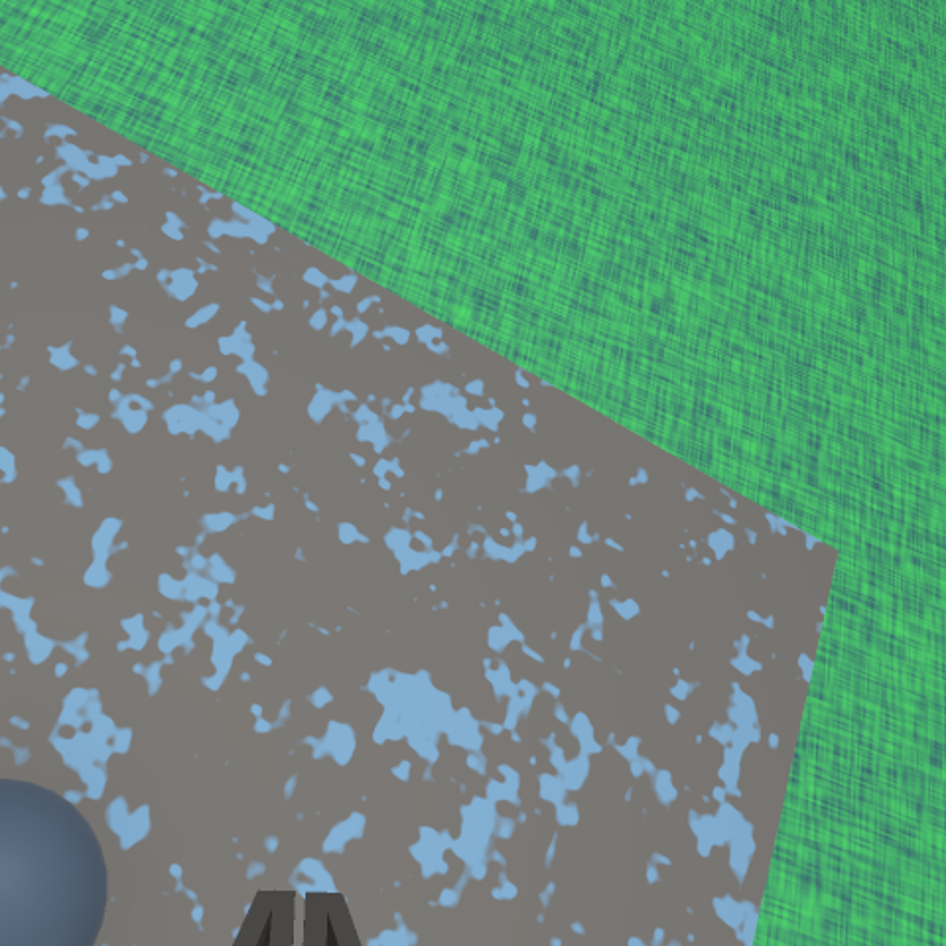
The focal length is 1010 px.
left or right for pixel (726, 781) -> right
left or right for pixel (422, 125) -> right
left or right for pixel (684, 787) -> right
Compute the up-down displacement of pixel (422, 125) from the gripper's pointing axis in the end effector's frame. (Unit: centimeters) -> up: 5.8
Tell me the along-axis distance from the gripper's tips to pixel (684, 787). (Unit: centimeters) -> 11.5
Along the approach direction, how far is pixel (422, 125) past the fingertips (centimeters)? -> 25.2
